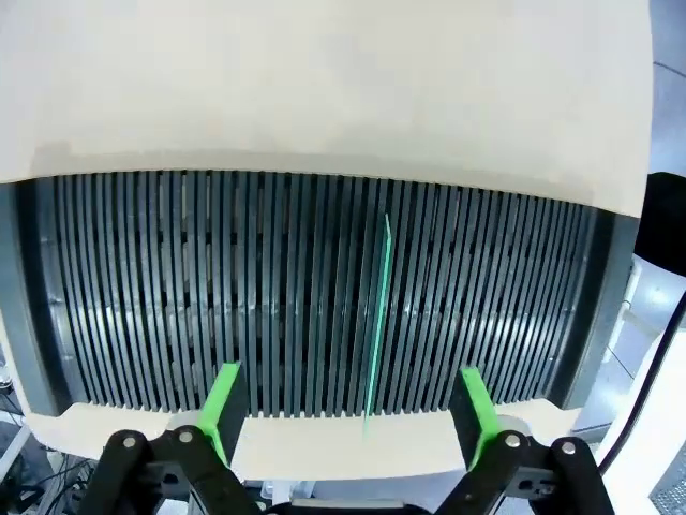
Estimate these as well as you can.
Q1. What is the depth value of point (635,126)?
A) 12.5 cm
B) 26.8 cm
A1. B

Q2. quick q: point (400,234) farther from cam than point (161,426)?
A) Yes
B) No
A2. B

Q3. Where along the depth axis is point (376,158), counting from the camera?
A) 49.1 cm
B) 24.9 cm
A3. B

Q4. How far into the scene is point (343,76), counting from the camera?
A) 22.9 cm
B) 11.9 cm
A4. A

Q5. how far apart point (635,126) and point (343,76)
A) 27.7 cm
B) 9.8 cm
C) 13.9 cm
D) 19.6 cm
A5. A

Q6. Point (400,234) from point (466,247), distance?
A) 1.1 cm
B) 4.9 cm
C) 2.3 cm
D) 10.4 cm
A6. B

